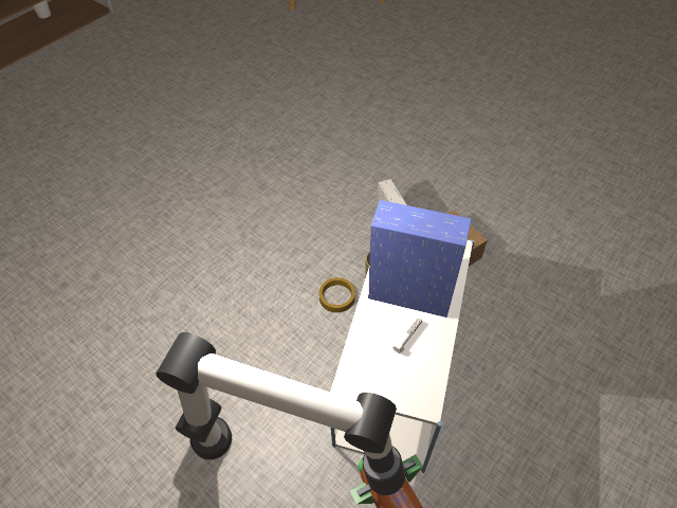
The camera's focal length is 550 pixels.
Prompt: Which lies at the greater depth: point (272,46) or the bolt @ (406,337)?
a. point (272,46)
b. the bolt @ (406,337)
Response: a

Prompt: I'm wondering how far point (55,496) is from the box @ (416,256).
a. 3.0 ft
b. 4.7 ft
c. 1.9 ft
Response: a

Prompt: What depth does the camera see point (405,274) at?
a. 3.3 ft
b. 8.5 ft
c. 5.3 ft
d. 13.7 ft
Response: a

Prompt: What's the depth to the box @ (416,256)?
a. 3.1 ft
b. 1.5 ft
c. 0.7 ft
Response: a

